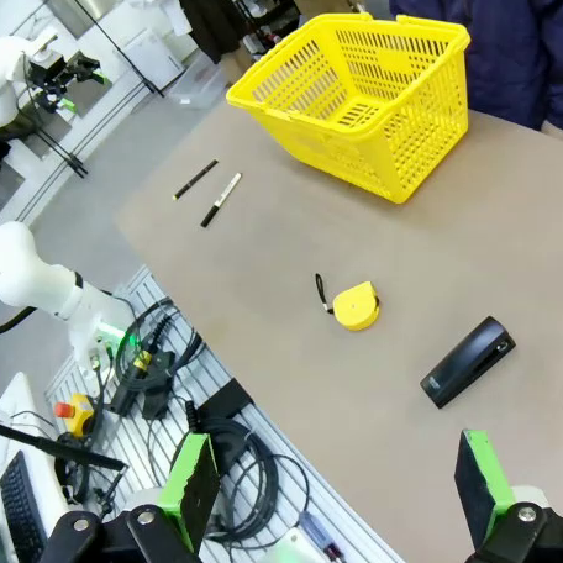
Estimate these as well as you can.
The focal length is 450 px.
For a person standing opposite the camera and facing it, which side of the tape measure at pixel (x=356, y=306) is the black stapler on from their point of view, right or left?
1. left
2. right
1
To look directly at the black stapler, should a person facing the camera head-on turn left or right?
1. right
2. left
2
